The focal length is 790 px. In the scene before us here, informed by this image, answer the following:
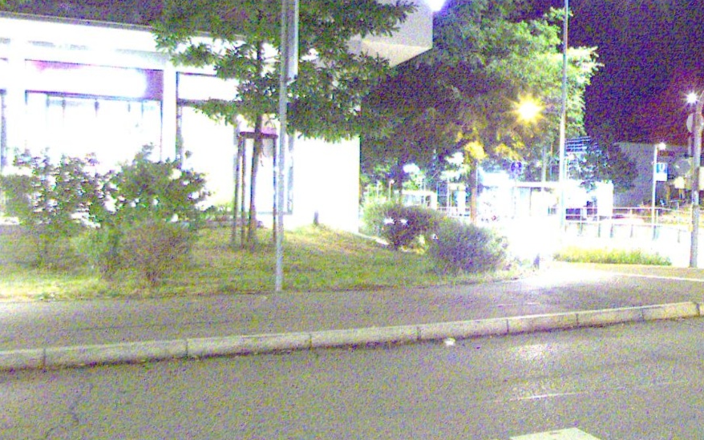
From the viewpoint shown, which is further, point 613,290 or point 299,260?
point 299,260

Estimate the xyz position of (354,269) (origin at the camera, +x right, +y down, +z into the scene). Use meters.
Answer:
(0.06, 0.69, 11.55)

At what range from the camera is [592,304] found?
9.20 metres

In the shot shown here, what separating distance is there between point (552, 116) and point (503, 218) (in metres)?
21.4

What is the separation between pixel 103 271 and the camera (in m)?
10.6

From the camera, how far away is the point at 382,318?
322 inches

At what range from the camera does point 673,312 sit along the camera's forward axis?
964cm

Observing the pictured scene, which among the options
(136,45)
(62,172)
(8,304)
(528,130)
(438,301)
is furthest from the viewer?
(528,130)

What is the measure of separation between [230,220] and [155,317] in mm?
7715

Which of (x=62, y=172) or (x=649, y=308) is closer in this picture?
(x=649, y=308)

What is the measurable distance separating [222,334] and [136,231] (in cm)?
313

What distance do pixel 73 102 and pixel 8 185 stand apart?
31.0ft

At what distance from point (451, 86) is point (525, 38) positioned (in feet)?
11.8

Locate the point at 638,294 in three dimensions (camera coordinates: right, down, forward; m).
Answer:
(3.79, 0.96, 10.02)

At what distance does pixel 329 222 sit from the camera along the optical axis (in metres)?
18.0

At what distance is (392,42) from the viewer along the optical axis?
74.7ft

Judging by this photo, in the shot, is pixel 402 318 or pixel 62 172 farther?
pixel 62 172

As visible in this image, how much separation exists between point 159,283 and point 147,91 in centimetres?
1182

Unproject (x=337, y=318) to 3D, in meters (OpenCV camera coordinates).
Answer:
(-0.12, 0.95, 8.14)

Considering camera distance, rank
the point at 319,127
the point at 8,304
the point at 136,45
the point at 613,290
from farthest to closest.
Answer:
the point at 136,45 → the point at 319,127 → the point at 613,290 → the point at 8,304

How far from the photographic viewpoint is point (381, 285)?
10.2 metres

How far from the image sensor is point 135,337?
23.7 feet

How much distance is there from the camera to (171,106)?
69.0ft
